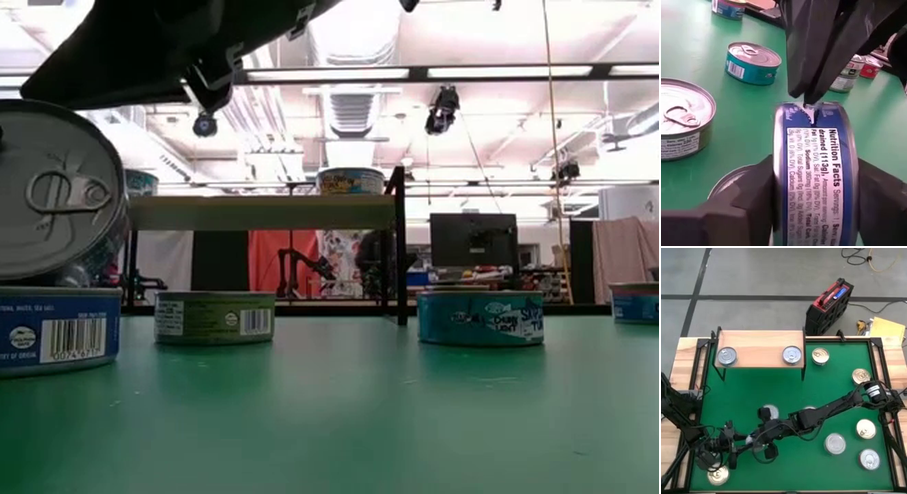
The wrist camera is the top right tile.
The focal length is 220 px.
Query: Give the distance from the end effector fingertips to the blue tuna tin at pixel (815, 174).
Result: 0.027 m
